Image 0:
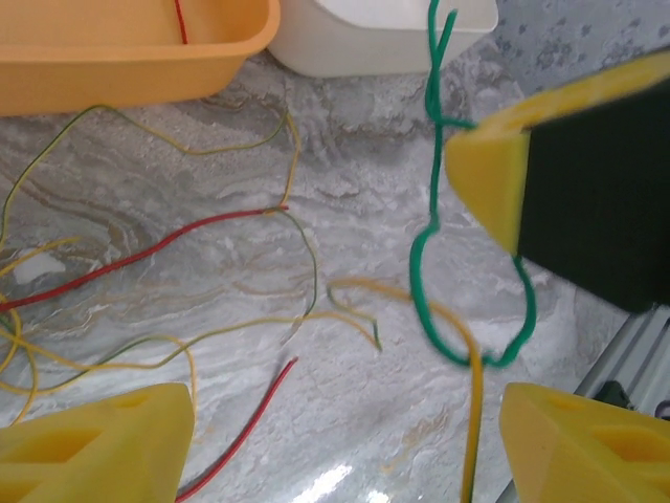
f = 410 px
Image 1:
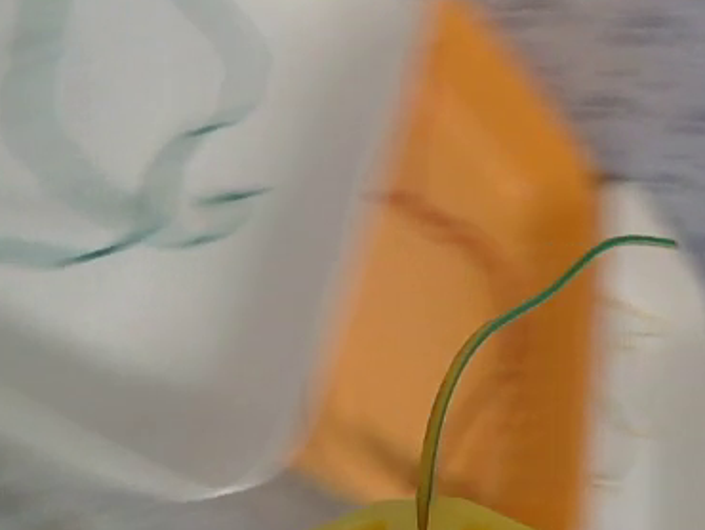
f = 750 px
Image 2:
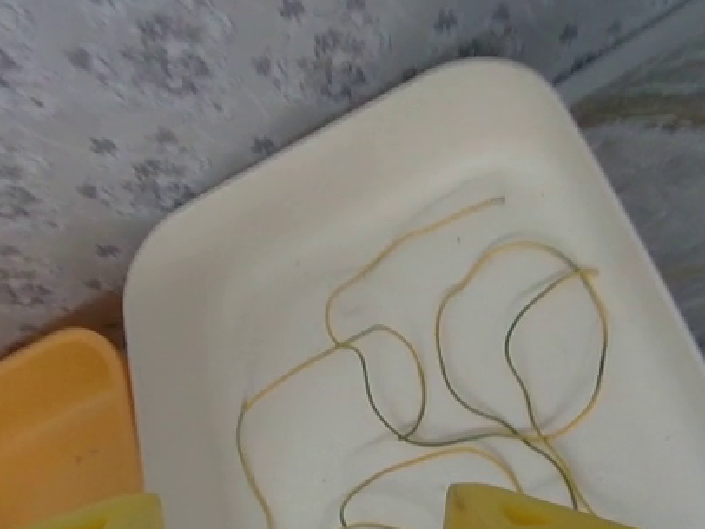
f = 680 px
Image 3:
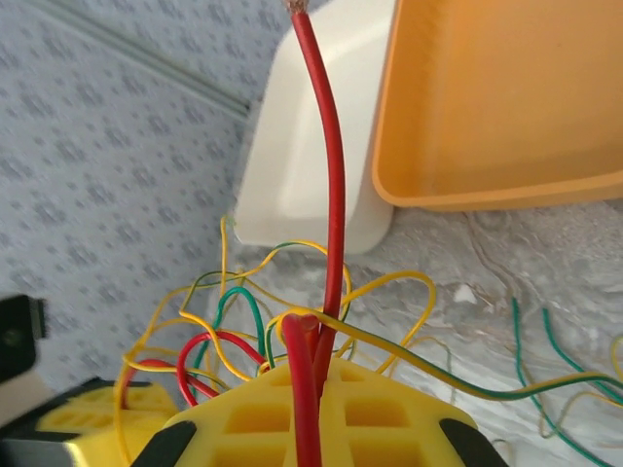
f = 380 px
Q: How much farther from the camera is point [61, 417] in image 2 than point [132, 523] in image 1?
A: 12cm
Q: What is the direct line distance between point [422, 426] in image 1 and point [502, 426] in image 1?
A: Approx. 8cm
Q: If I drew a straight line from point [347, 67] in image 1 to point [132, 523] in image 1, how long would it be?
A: Approx. 30cm
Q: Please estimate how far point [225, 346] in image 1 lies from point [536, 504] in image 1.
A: Approx. 25cm
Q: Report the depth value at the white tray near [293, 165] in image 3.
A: Approx. 63cm
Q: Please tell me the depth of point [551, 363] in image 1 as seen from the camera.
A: Approx. 56cm
